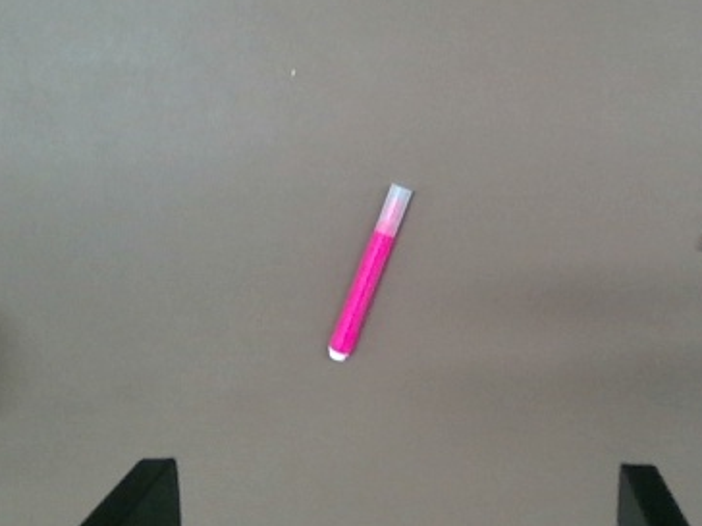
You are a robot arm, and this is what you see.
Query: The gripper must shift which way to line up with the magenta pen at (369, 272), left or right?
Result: left
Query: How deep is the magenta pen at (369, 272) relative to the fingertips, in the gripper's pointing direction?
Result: 0.374 meters
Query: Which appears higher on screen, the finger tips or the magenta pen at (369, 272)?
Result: the magenta pen at (369, 272)
